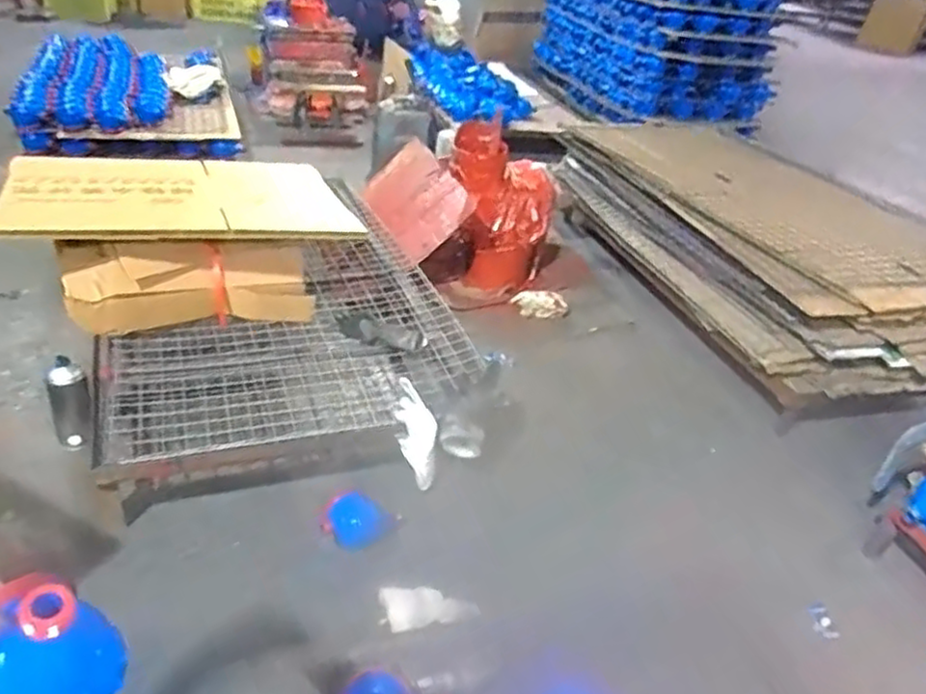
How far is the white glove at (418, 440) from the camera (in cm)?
135.0
